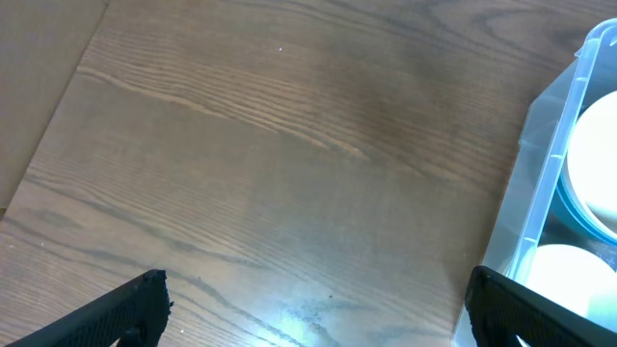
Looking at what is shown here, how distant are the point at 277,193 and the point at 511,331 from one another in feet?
1.234

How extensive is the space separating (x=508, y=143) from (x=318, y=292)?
1.056ft

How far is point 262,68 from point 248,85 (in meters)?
0.034

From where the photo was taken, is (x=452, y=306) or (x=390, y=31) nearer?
(x=452, y=306)

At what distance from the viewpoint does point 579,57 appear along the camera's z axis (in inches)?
11.22

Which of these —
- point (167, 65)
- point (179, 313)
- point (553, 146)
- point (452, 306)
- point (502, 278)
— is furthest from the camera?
point (167, 65)

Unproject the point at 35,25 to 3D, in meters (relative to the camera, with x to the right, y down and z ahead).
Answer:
(-0.492, -0.265, 0.554)

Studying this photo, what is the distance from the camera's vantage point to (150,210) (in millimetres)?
458

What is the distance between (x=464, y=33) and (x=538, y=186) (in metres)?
0.290

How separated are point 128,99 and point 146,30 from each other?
0.413 feet

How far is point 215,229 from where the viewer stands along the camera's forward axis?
1.448 feet

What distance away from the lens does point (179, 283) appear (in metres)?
0.432

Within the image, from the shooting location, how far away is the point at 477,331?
0.300 ft

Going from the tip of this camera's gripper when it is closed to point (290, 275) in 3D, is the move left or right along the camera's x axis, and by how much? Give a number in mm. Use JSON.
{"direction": "left", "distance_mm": 26}

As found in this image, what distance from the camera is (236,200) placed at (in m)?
0.446

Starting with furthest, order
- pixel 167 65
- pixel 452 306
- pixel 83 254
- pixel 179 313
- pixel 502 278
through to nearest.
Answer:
pixel 167 65
pixel 83 254
pixel 179 313
pixel 452 306
pixel 502 278

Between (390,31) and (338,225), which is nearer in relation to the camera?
(338,225)

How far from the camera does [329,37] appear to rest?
48.0 centimetres

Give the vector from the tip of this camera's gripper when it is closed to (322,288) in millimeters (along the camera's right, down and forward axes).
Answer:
(17, 117, 314)

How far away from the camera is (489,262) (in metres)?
0.367

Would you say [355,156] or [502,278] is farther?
[355,156]

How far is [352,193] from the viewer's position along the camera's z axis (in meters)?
0.429

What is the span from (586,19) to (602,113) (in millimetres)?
190

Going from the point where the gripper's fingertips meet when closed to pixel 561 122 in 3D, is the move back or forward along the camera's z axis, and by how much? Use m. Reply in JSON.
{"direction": "forward", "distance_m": 0.178}

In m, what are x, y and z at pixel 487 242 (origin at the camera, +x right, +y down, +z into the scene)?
(0.225, 0.088, 0.396)

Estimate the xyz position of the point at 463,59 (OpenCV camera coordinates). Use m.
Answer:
(0.220, -0.165, 0.447)

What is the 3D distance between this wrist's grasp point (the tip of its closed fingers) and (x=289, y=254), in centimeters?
33.7
